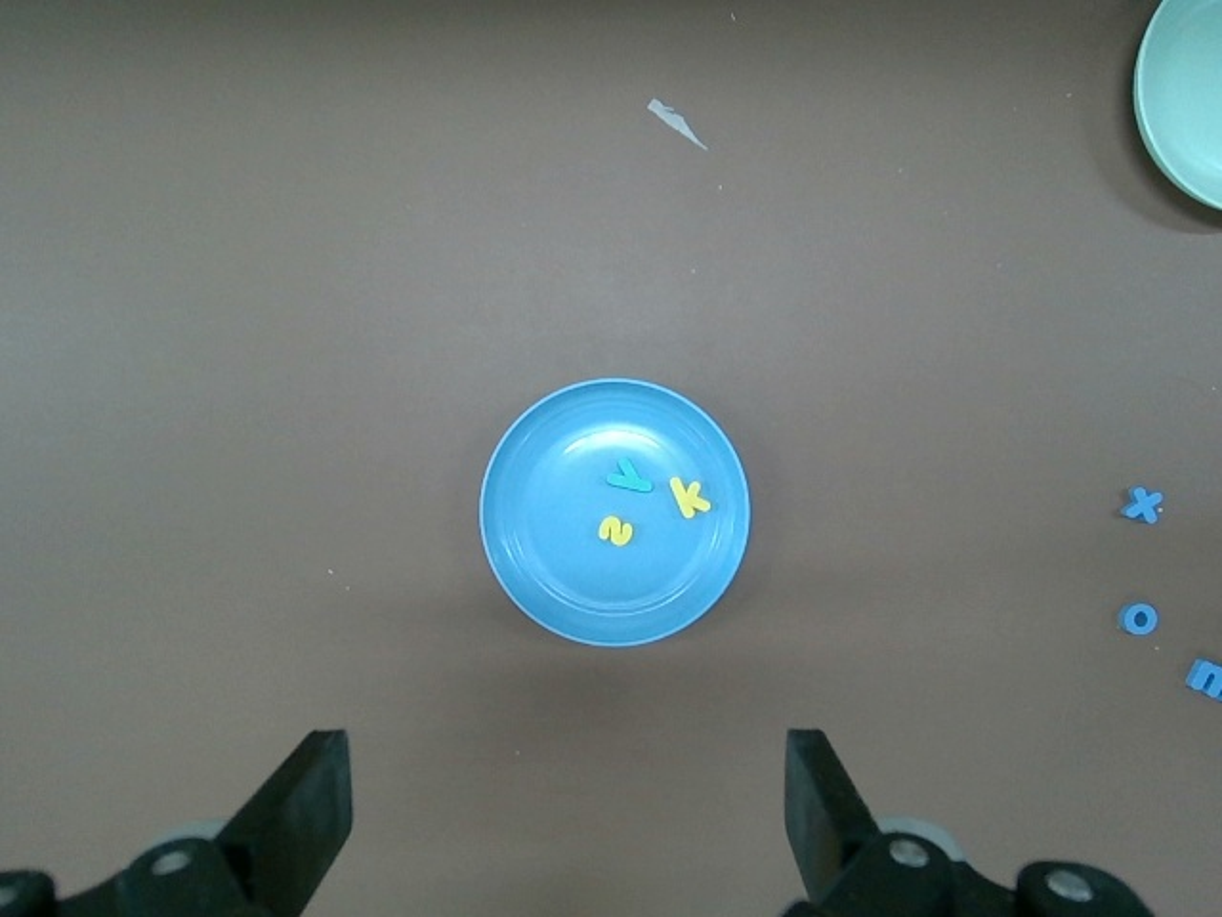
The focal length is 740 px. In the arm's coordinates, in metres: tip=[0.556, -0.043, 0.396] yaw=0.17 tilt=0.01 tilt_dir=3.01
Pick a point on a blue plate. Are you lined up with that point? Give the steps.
Blue plate: pixel (613, 501)
Where the gripper would land: (611, 505)
Error right in the image ≈ 0.001 m
Error up in the image ≈ 0.003 m
Image right, in the arm's axes = (cos(yaw), sin(yaw)) = (cos(0.17), sin(0.17)) = (0.986, 0.169)
Image up, in the arm's axes = (-sin(yaw), cos(yaw)) = (-0.169, 0.986)
Move = error right * image right + error up * image up = 0.001 * (0.986, 0.169) + 0.003 * (-0.169, 0.986) = (0.000, 0.003) m
Goal = tip + move = (0.556, -0.043) + (0.000, 0.003) = (0.556, -0.040) m
Distance to move = sqrt(0.000^2 + 0.003^2) = 0.003 m
Lined up (within 0.02 m)? 0.003 < 0.02, so yes
